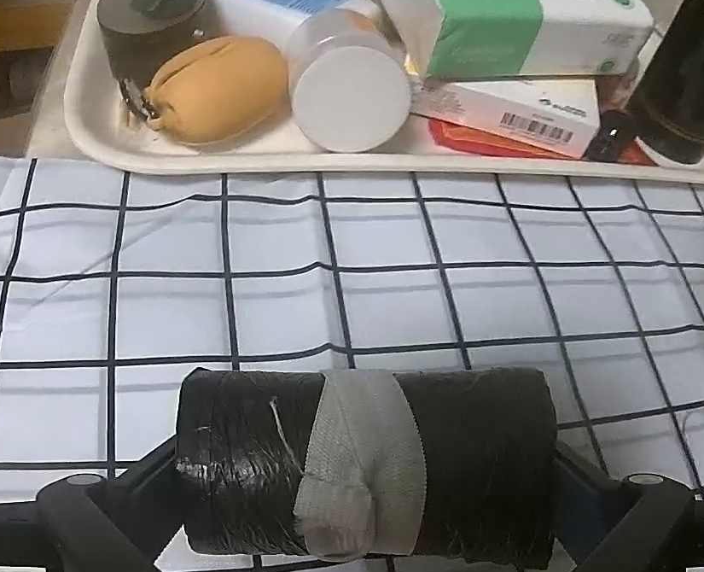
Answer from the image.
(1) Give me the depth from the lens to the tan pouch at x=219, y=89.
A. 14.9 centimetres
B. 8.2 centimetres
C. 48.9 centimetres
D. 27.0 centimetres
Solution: D. 27.0 centimetres
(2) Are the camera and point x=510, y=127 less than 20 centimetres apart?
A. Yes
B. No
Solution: B. No
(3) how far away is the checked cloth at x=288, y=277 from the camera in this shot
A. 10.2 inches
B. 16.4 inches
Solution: A. 10.2 inches
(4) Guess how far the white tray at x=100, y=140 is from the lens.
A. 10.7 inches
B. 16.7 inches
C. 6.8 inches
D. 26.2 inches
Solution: A. 10.7 inches
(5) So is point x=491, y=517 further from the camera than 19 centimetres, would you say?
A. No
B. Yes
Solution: A. No
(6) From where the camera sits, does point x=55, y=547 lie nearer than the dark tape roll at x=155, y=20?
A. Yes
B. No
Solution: A. Yes
